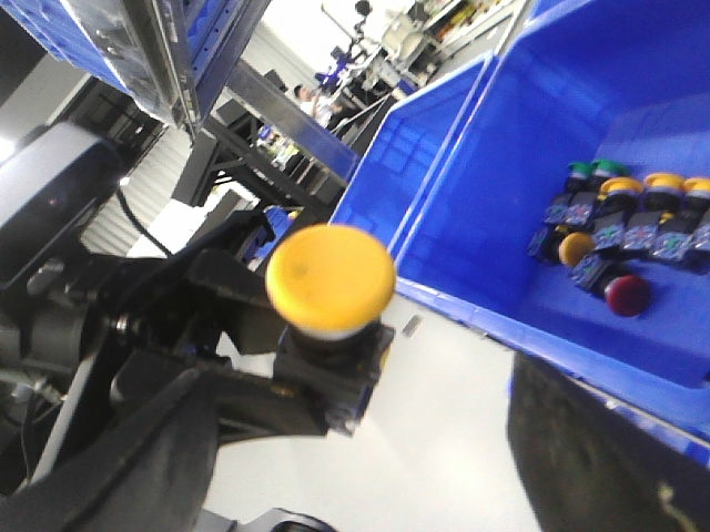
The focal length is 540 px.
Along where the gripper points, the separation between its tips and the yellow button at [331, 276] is 0.047 m.
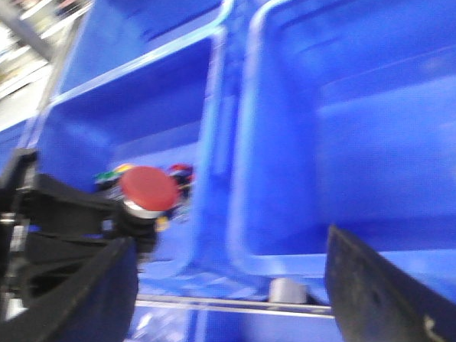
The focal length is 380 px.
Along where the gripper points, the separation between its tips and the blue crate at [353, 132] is 0.378 m.
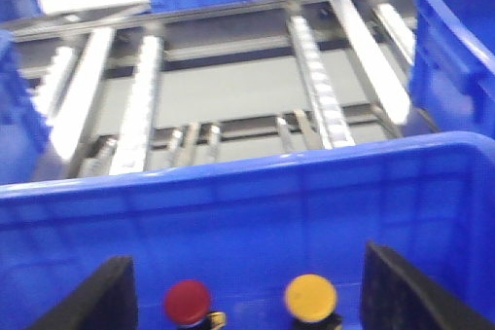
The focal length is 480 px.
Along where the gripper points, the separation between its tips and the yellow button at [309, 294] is 0.212 m.
